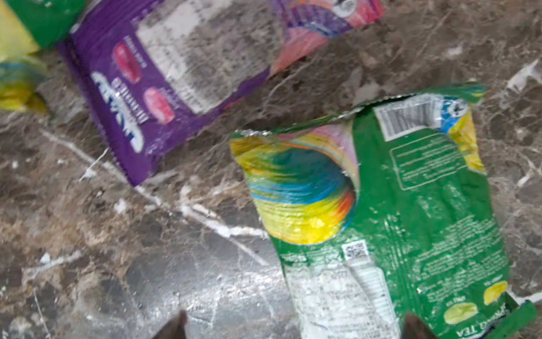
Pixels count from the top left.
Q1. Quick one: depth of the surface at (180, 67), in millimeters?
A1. Roughly 144 millimeters from the viewpoint.

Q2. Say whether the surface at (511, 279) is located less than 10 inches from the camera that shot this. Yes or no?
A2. yes

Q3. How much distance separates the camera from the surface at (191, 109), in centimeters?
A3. Looks like 15.5 centimeters.

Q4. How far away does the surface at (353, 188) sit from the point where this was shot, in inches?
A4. 5.9 inches.

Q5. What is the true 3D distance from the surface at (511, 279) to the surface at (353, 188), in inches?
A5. approx 5.0 inches

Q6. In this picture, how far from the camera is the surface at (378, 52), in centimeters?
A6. Estimated at 16.6 centimeters.

